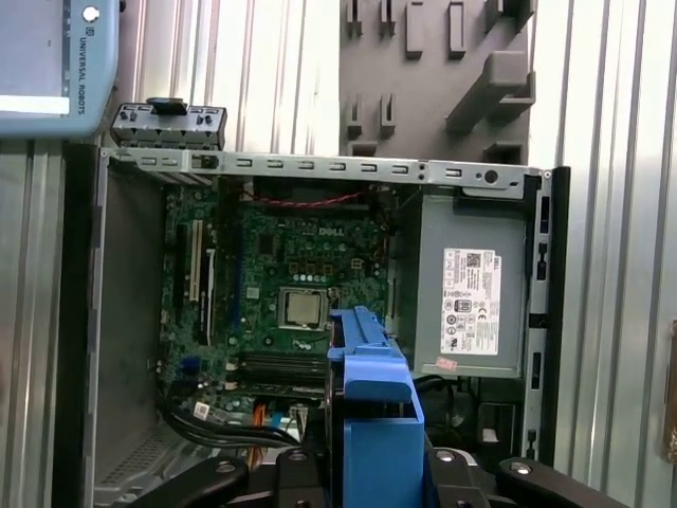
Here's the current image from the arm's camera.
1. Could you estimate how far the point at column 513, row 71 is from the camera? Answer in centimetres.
roughly 32.0 cm
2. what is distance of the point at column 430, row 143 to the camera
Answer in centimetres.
roughly 45.7 cm
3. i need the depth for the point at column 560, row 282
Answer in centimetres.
roughly 29.4 cm
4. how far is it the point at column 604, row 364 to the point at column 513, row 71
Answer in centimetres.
roughly 34.3 cm
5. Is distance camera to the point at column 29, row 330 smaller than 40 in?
yes
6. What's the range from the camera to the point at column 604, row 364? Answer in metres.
roughly 0.466 m
